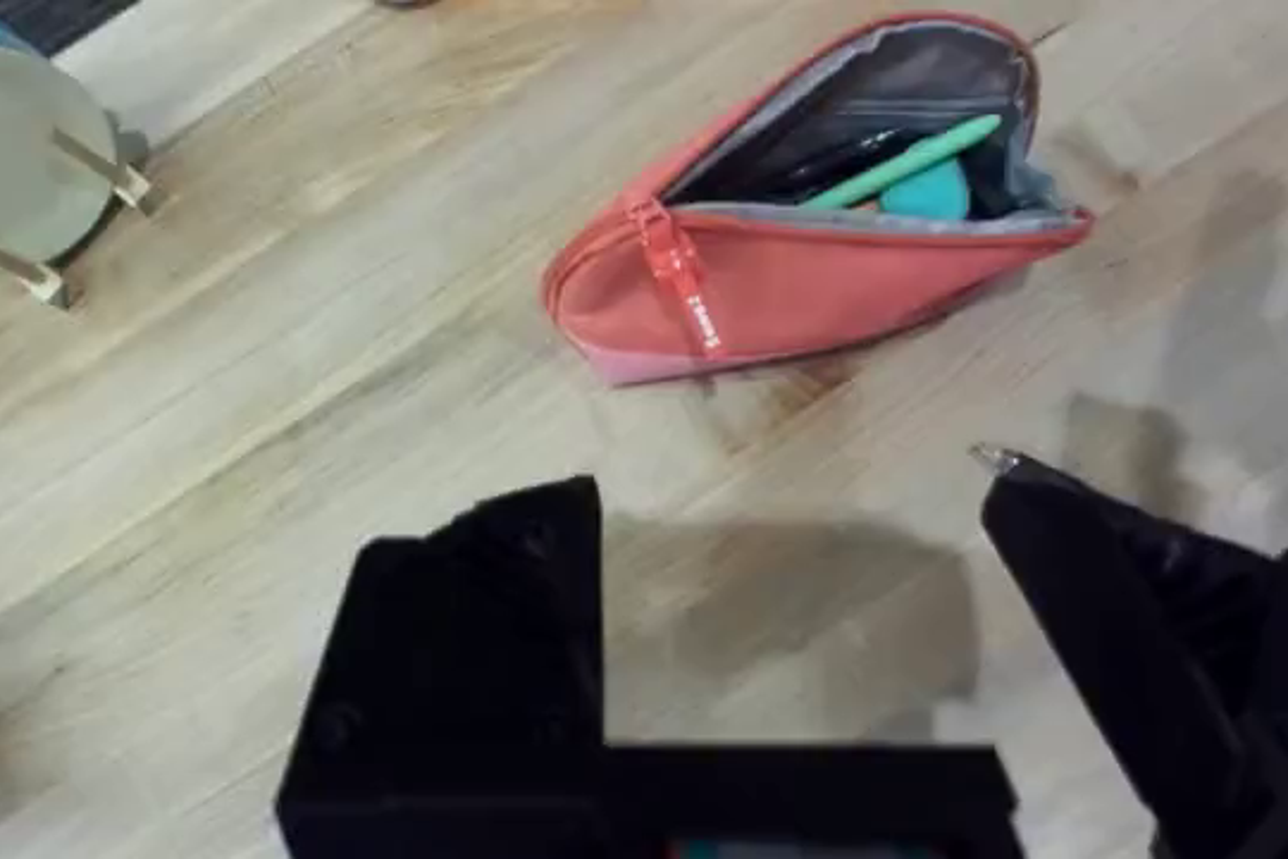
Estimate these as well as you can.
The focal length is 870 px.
the bag camera distance (centimetres) = 36.4
the bag span (centimetres) = 22.8
the bag grasp width (centimetres) = 11.1
